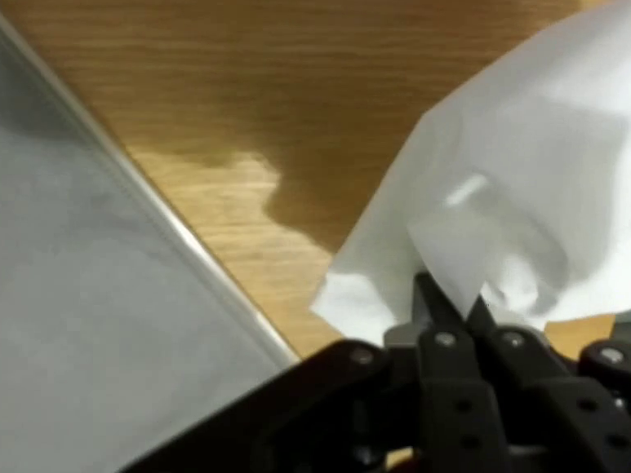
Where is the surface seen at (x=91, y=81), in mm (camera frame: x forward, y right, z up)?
(163, -60, 42)

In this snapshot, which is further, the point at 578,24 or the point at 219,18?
the point at 219,18

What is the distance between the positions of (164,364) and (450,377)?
12.8cm

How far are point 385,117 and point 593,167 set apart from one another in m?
0.071

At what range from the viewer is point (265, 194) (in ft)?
0.621

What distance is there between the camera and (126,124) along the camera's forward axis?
6.71 inches

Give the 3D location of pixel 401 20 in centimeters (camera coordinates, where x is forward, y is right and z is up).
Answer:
(16.9, 2.4, 6.1)

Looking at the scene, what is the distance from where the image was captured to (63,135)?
164mm

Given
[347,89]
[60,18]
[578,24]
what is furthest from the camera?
[347,89]

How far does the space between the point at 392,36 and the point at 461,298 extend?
3.07 inches

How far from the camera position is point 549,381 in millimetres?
103

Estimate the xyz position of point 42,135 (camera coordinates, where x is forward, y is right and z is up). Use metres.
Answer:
(0.163, -0.073, 0.027)

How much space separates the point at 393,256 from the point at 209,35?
77 mm

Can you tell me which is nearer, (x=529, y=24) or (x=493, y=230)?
(x=493, y=230)

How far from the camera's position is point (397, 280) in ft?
0.544

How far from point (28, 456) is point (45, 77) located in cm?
13.5

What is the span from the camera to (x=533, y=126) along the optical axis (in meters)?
0.129

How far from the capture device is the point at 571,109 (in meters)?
0.126

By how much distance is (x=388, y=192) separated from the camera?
0.507ft

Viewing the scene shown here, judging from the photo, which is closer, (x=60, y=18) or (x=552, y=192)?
(x=552, y=192)

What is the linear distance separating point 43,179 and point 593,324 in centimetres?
21.6

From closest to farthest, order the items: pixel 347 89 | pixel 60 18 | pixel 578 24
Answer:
1. pixel 578 24
2. pixel 60 18
3. pixel 347 89

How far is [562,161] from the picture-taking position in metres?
0.130
